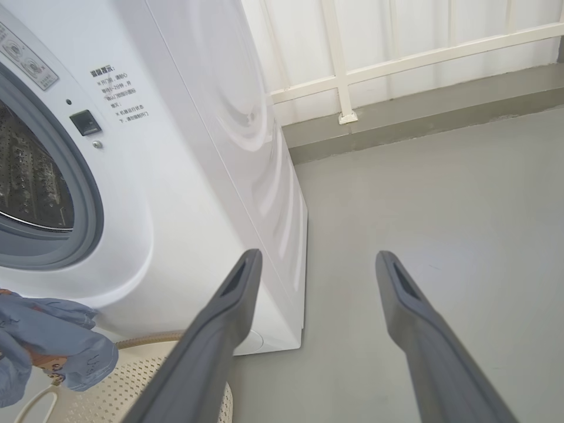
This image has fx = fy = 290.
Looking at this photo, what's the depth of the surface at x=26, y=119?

About 289 mm.

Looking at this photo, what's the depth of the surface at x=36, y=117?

About 288 mm.

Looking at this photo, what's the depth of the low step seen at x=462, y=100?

About 935 mm.

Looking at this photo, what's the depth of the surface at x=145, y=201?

About 324 mm.

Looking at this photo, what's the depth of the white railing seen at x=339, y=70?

About 951 mm.

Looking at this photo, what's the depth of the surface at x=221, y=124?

About 348 mm.

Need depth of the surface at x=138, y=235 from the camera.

About 371 mm.

